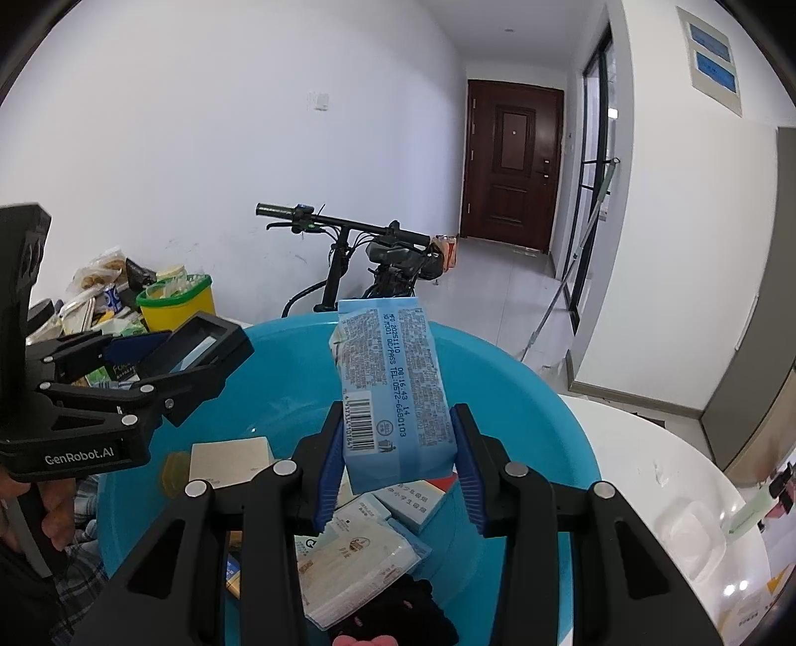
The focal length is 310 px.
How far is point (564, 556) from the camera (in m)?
0.104
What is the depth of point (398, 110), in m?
1.557
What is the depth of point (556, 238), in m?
3.112
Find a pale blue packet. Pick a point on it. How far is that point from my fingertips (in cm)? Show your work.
Where the fingertips would meet: pixel (398, 416), depth ≈ 12.9 cm
Pale blue packet: pixel (399, 429), depth ≈ 10.1 cm
Forward = object depth − fingertip depth = 10.1 − 12.9 = -2.8 cm
Right of the fingertips ≈ 0.0 cm
Down from the fingertips ≈ -0.3 cm
Total distance = √(forward² + right² + down²) = √((-2.8)² + 0.0² + (-0.3)²) = 2.8 cm
